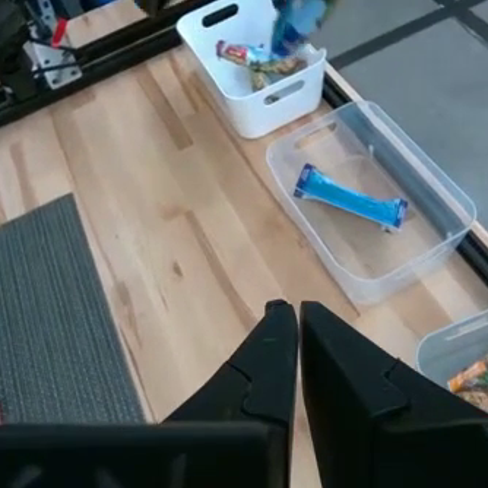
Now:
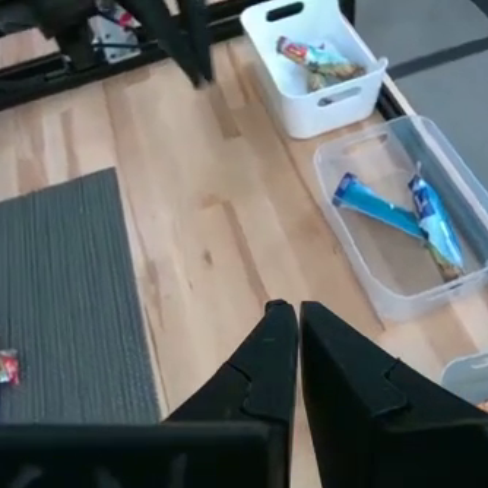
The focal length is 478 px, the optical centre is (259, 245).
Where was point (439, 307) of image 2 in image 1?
[407, 285]
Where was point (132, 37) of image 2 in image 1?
[71, 60]
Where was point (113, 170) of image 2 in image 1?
[70, 195]
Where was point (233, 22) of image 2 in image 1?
[168, 34]
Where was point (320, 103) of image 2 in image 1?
[267, 100]
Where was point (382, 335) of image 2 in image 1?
[356, 320]
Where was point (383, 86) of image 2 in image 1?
[326, 76]
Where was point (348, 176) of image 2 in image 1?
[307, 166]
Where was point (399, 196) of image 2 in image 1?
[355, 181]
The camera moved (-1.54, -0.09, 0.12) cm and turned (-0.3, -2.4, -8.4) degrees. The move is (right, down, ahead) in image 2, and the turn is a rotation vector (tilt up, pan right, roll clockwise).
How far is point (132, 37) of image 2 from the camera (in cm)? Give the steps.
In image 1: (71, 60)
Lens distortion: small
With the camera's turn undone = (71, 60) rotated by (0.3, 2.4, 8.4) degrees = (122, 36)
Disparity in x = 122 - 132 = -10 px
Pixels from centre = 122 - 259 = -137 px
Depth = (focal length · move right - pixels from centre · move ahead) / disparity = (478 · (-1.54) - (-137) · 0.12) / (-10) = (-736.12 - (-16.44)) / (-10) = -719.68 / (-10) = 72.0 cm
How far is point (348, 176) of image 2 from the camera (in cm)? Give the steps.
In image 1: (307, 166)
Lens distortion: small
With the camera's turn undone = (307, 166) rotated by (0.3, 2.4, 8.4) degrees = (339, 172)
Disparity in x = 339 - 348 = -9 px, too small to triangulate
Estimated depth ≈ 55.1 cm
